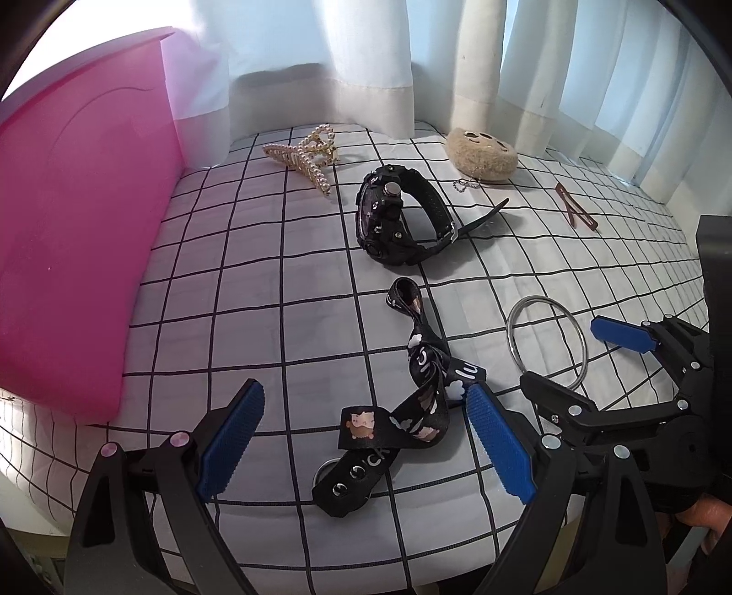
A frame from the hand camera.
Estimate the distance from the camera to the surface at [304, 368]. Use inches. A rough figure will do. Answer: ~6 in.
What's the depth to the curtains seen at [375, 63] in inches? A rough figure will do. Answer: ~8 in.
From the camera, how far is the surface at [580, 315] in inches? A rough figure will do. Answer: ~7 in.
